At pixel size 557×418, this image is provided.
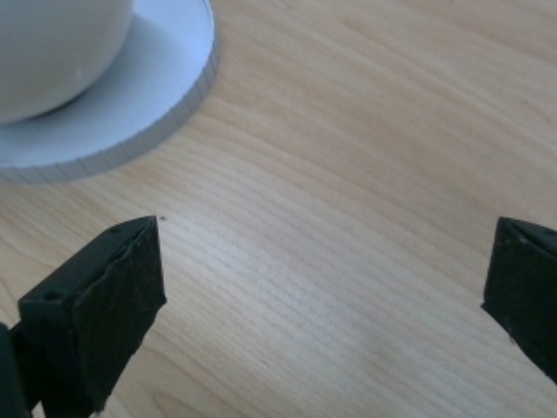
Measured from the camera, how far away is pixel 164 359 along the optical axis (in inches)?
6.01

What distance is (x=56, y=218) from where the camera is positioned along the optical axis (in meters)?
0.181

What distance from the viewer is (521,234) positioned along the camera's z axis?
80 millimetres

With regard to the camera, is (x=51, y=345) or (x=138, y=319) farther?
(x=138, y=319)

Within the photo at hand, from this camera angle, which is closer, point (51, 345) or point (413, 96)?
point (51, 345)

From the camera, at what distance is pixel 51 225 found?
18.0cm

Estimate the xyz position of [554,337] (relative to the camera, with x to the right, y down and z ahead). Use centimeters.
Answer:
(5.4, 2.5, 7.1)

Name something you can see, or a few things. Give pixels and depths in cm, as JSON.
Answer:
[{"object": "bowl", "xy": [9, 53], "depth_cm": 13.4}]

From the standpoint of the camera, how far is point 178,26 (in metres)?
0.217

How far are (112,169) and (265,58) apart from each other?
0.351 feet

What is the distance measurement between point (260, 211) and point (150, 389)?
0.283 ft

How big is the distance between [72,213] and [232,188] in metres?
0.077

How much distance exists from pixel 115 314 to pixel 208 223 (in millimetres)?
106

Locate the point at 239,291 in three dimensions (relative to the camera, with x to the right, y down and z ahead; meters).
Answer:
(-0.017, 0.036, 0.164)

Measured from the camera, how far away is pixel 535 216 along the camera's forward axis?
17.5cm

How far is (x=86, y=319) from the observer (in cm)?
6.4

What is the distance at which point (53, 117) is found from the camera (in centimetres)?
19.1

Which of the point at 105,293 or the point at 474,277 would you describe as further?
the point at 474,277
